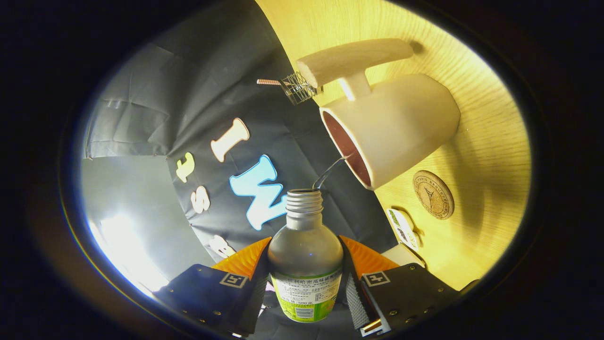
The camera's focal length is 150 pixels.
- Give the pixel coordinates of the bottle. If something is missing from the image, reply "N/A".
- x=305, y=255
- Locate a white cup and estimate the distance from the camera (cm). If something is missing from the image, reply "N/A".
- x=391, y=127, 8 cm
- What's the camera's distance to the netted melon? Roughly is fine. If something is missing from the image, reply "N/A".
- N/A
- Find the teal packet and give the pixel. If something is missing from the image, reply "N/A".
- N/A
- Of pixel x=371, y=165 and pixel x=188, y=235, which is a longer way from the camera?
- pixel x=188, y=235
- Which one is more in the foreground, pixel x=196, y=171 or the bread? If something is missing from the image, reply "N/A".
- N/A
